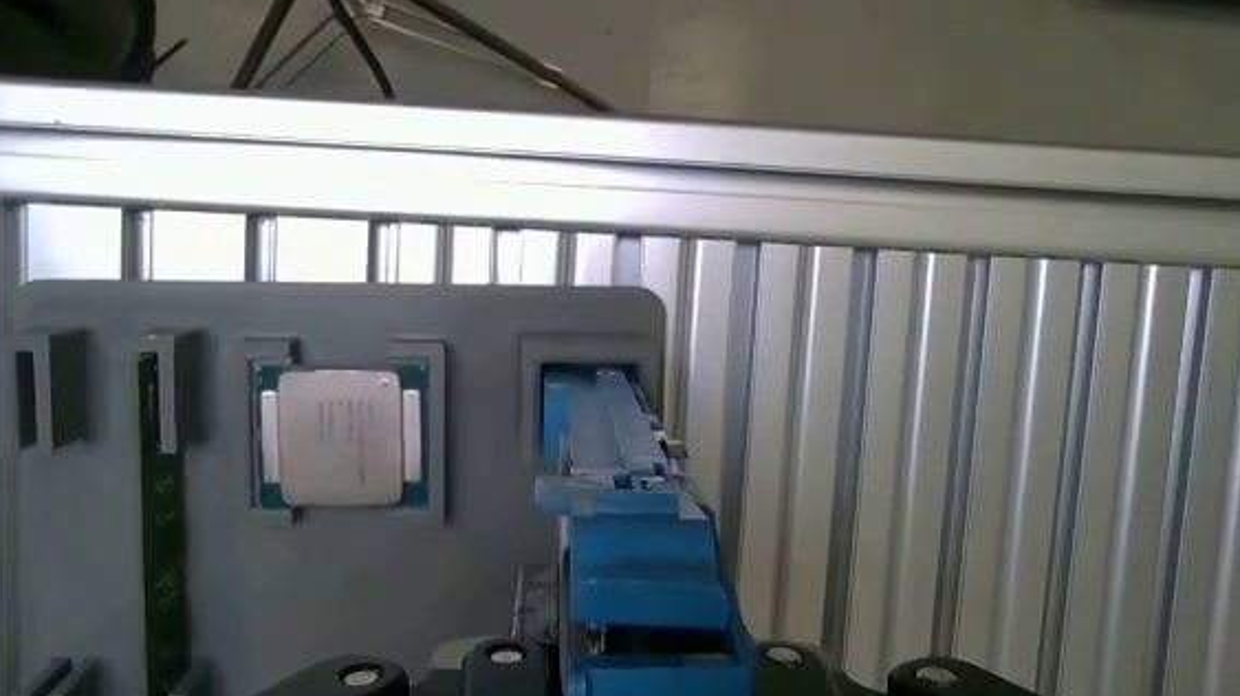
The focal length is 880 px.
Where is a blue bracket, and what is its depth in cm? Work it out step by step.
Position in the image: (655, 642)
Opposite edges: (562, 606), (725, 582)
Size in pixels = √((725 − 562)² + (606 − 582)²) = 165 px
Real size ≈ 2.2 cm
Distance = focal length × real size / size in pixels = 880 × 2.2 / 165 = 11.7 cm
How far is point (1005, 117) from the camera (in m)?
1.13
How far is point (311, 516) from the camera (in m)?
0.28
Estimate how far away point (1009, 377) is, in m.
0.31
